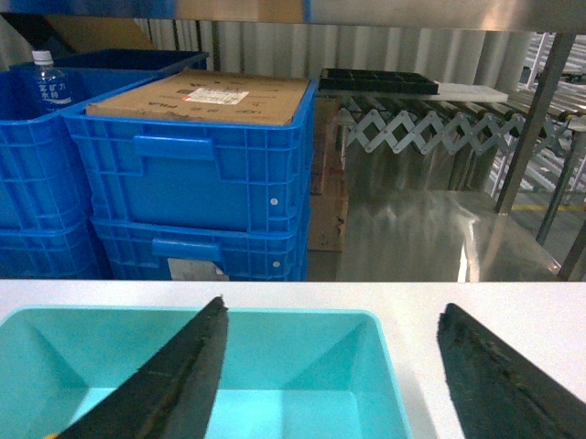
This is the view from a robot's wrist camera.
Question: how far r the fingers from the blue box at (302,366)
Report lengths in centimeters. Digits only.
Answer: 27.2

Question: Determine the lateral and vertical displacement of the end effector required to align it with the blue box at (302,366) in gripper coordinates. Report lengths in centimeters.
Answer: 0.8 to the left / 21.9 down

